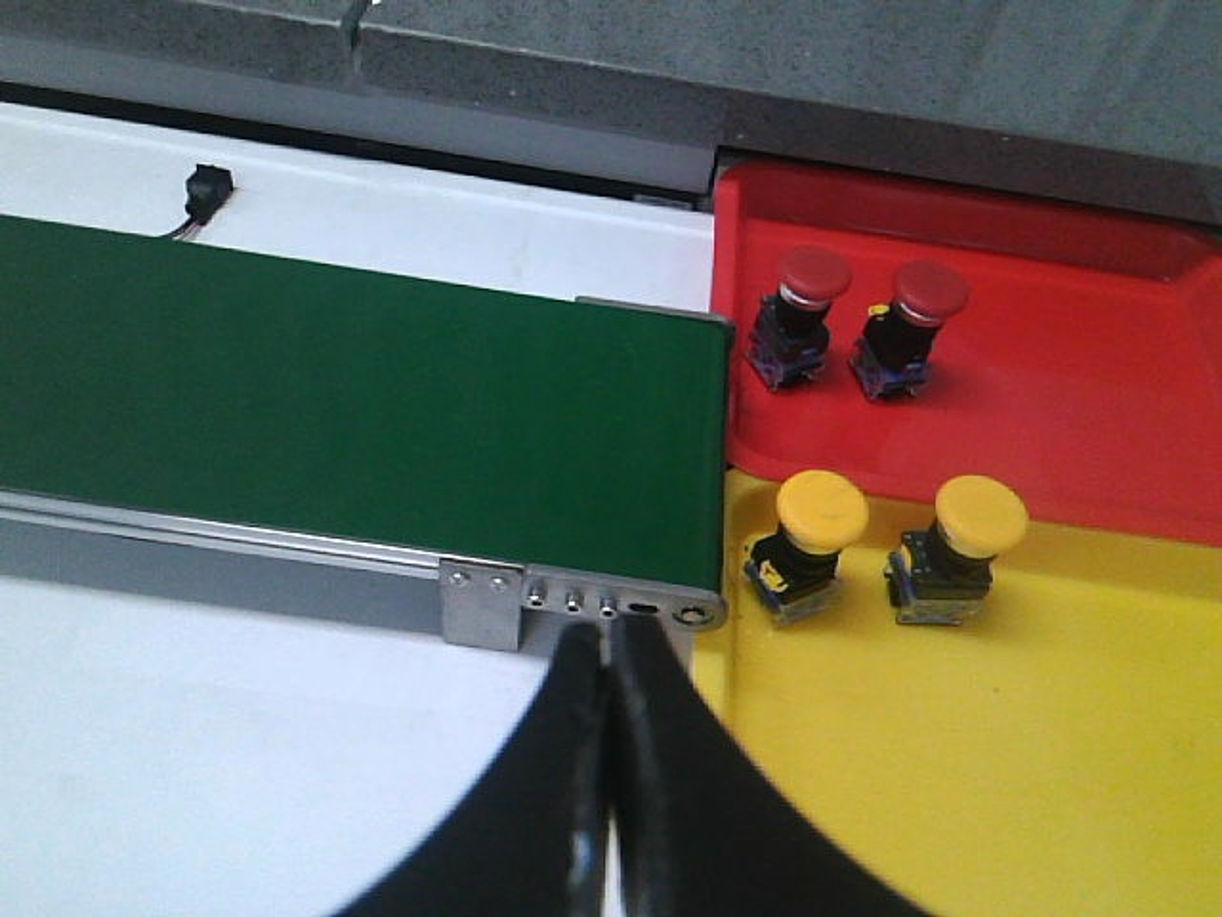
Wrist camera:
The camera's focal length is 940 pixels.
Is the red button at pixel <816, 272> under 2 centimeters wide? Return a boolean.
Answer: false
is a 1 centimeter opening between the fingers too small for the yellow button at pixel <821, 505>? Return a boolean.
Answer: true
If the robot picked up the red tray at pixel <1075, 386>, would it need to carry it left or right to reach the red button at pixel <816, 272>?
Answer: left
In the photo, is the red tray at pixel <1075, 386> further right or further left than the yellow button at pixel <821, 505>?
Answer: right
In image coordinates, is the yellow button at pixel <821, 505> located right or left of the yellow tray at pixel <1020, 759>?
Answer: left
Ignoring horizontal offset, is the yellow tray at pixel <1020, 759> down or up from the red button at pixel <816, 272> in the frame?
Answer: down
